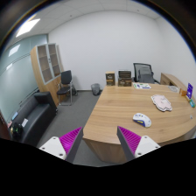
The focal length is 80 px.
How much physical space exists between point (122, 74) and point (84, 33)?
1.786 meters

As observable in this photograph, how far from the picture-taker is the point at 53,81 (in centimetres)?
183.8

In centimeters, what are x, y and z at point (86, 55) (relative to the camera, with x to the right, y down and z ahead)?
(-32.5, -115.0, 184.5)

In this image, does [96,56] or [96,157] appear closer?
[96,157]

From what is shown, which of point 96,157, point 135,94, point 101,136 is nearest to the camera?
point 101,136

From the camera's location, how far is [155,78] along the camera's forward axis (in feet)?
5.215

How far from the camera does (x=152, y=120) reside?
36.2cm

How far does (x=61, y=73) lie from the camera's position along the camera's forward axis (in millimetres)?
2008

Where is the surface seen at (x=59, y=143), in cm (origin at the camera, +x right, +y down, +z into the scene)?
(-5.4, 6.2, 8.1)

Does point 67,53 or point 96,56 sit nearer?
point 96,56

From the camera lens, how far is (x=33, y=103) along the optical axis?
133.4 cm

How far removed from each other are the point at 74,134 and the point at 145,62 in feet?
6.783

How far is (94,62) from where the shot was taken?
190.1 centimetres

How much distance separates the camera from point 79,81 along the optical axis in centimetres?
234.9

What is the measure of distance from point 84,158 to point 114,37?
2.433 meters

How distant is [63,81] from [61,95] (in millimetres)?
433

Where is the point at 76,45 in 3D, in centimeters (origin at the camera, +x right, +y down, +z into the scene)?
(-60.9, -148.9, 171.9)

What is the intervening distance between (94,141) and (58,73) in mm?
2286

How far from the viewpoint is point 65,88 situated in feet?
6.865

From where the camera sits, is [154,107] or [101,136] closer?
[101,136]

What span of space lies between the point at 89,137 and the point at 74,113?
1367mm

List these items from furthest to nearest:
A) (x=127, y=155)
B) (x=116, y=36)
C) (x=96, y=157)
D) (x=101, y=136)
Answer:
(x=116, y=36) > (x=96, y=157) > (x=101, y=136) > (x=127, y=155)

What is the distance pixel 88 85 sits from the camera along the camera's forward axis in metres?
2.322
